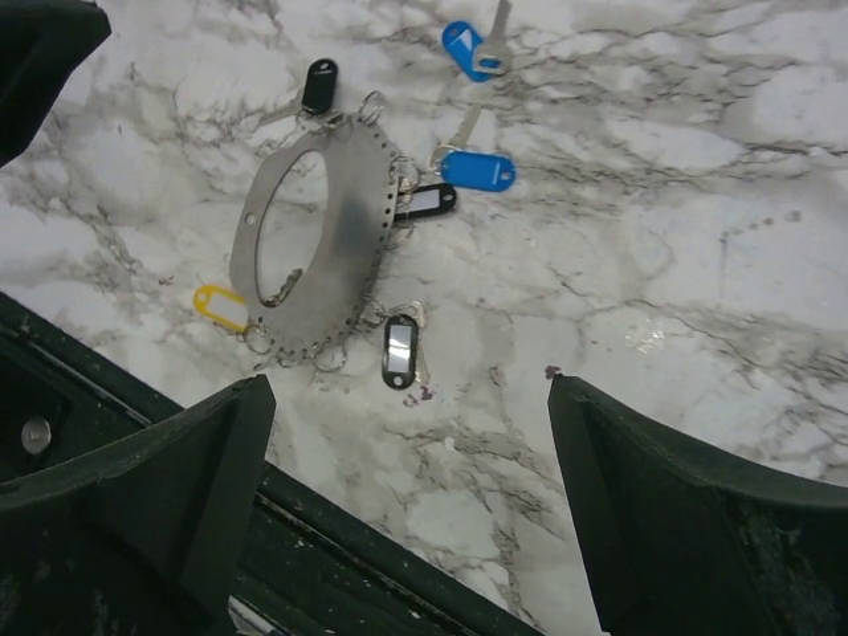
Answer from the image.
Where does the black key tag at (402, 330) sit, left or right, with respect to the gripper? left
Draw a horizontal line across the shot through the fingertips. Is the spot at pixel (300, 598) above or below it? below
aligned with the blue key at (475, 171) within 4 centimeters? no
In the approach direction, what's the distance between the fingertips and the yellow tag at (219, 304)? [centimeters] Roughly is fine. 17 centimeters
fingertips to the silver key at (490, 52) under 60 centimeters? yes
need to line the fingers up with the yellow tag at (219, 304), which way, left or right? left
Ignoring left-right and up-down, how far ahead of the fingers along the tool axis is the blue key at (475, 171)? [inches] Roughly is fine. 8 inches
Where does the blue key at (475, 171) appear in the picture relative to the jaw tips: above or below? above
